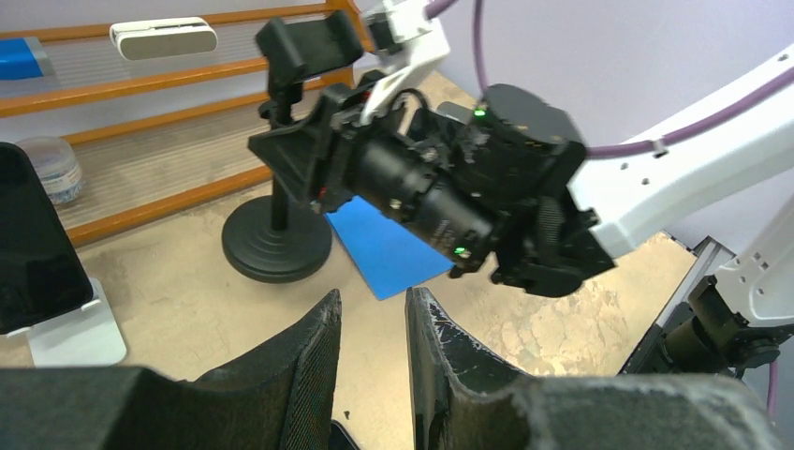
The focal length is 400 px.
(1) Align with the black phone near <45, 285>: left or right?
Solution: To reach the black phone near <45, 285>, the hand has to go left.
(2) How far to go forward till I'm level with the black phone near <45, 285>, in cm?
Solution: Looking down the gripper's axis, the fingertips are behind the black phone near <45, 285> by 11.1 cm.
